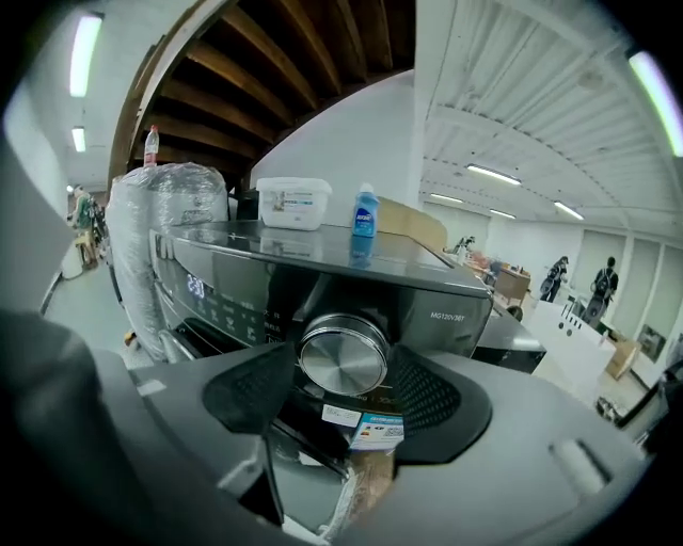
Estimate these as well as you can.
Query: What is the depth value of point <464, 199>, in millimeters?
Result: about 4366 mm
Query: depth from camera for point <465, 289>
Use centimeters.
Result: about 9.4 cm
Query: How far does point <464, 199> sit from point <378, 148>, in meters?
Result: about 4.988 m
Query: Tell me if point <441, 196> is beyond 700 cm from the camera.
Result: no
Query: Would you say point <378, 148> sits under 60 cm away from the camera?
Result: no
